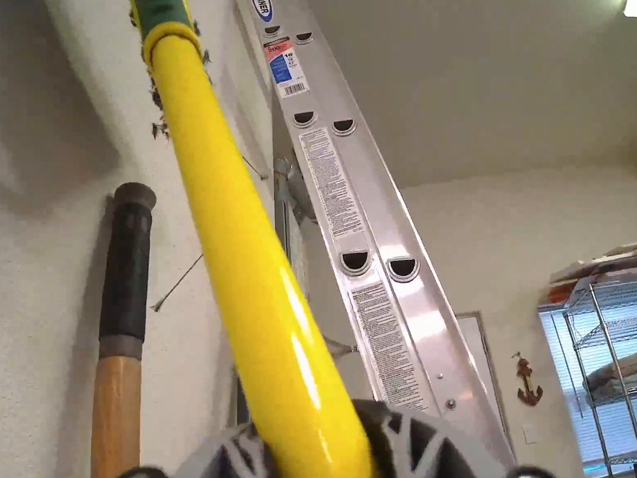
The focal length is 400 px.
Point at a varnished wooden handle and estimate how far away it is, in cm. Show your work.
Pixel: (117, 385)
Edge pixels: (92, 430), (139, 431)
Apparent size = sqrt((139 - 92)^2 + (431 - 430)^2) = 47 px
Actual size: about 3.3 cm
Depth = focal length * actual size / apparent size = 400 * 3.3 / 47 = 28.1 cm
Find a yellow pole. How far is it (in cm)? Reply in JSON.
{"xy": [302, 410], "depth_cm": 9.6}
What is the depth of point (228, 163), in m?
0.131
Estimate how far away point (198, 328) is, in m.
0.540
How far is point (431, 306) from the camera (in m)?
0.535
